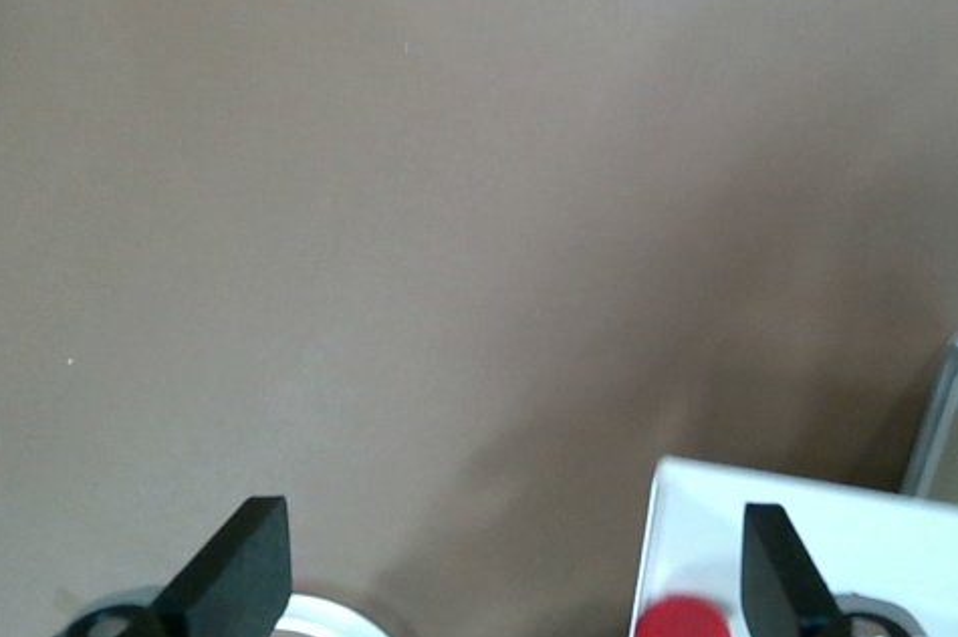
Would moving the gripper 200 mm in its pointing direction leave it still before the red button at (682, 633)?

no

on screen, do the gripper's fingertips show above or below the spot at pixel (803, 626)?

above

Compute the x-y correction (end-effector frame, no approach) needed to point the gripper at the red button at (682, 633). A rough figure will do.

right: 53 mm, down: 103 mm

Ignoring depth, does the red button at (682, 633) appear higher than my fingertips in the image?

no

